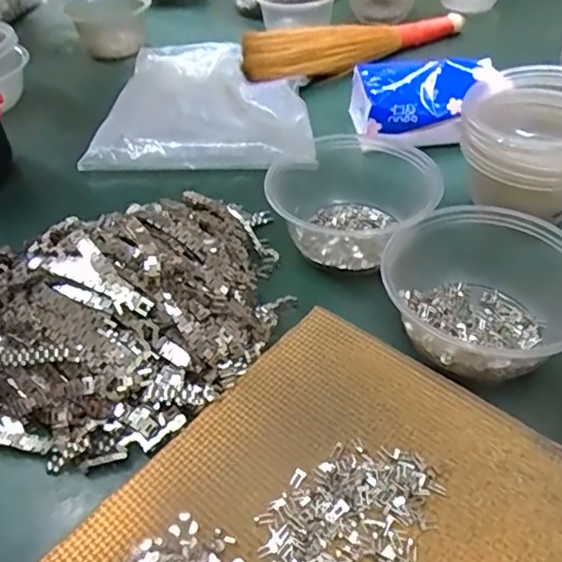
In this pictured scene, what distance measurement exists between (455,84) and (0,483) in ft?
1.645

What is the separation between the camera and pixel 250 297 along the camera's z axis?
0.425m

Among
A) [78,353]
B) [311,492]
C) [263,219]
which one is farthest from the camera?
[263,219]

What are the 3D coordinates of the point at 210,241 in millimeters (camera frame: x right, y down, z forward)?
(-53, -30, 426)

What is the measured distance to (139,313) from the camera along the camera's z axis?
0.369 meters

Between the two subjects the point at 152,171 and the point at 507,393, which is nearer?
the point at 507,393

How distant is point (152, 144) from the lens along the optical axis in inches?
21.93

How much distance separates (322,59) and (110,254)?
1.340ft

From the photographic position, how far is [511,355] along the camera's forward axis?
1.134 feet

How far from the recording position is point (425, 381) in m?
0.370

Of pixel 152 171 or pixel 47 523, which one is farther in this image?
pixel 152 171

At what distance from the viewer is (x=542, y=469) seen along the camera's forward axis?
32.5cm

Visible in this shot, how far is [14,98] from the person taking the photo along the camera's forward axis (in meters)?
0.673

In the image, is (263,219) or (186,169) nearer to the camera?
(263,219)

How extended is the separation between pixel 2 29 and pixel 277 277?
446mm

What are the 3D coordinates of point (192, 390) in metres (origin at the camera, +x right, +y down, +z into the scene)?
(-0.056, 0.070, 0.363)

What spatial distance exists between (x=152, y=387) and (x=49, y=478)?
79 mm

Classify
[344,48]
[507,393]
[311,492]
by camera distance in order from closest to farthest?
1. [311,492]
2. [507,393]
3. [344,48]

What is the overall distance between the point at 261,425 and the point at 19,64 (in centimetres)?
53.6

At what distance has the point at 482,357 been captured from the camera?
350mm

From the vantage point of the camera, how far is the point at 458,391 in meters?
0.364

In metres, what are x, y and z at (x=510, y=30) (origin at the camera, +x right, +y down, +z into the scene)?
(0.302, -0.330, 0.747)

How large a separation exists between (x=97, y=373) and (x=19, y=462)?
0.235ft
